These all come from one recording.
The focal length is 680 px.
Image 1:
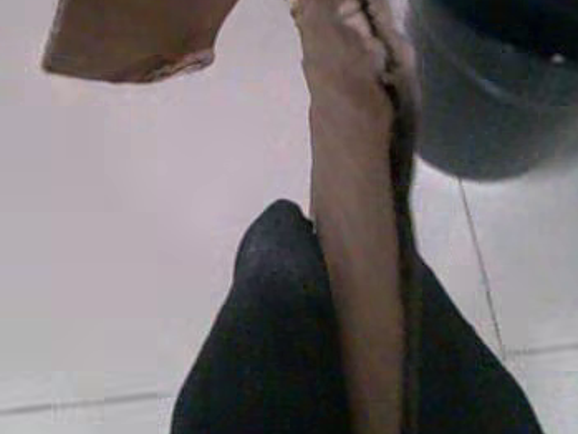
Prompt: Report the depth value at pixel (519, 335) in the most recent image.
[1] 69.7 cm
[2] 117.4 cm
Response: [1] 69.7 cm

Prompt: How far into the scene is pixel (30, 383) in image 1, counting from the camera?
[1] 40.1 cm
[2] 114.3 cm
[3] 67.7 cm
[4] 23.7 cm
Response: [3] 67.7 cm

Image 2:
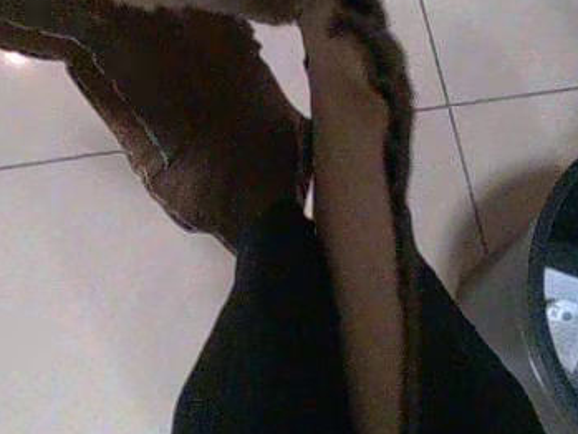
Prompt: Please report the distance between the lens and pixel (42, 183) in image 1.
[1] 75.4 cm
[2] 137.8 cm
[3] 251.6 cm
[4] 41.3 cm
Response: [1] 75.4 cm

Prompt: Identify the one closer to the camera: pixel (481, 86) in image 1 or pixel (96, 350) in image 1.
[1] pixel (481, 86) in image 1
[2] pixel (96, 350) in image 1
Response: [1] pixel (481, 86) in image 1

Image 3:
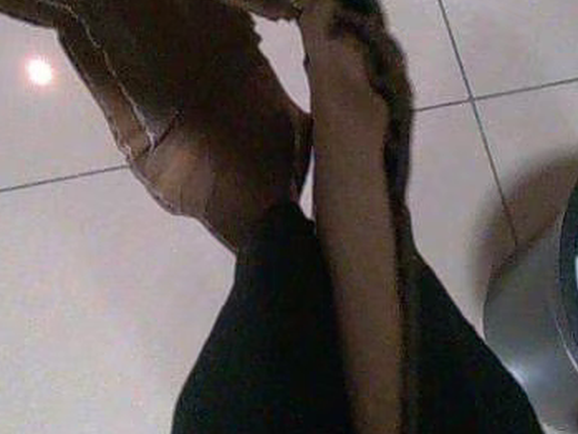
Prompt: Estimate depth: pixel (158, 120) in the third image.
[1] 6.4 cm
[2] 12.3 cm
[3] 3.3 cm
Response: [2] 12.3 cm

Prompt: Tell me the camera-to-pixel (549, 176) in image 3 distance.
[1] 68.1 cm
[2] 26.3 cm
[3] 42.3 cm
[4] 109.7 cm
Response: [1] 68.1 cm

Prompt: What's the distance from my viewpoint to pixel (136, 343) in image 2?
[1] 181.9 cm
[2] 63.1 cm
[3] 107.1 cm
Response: [2] 63.1 cm

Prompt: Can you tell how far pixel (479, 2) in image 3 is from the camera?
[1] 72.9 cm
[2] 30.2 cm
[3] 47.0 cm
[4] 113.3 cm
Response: [1] 72.9 cm

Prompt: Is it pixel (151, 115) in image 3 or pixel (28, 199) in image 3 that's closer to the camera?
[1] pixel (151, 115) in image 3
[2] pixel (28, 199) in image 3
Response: [1] pixel (151, 115) in image 3

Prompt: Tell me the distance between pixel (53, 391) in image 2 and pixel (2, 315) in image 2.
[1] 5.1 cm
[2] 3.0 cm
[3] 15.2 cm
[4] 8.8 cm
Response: [4] 8.8 cm

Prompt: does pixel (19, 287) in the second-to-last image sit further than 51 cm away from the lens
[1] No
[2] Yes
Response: [2] Yes

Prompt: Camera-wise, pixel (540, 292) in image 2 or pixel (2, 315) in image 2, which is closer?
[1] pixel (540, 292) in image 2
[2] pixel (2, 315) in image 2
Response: [1] pixel (540, 292) in image 2

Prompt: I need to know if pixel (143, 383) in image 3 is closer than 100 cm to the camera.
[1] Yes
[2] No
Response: [1] Yes

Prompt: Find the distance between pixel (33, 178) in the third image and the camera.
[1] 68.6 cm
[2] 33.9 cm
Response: [1] 68.6 cm

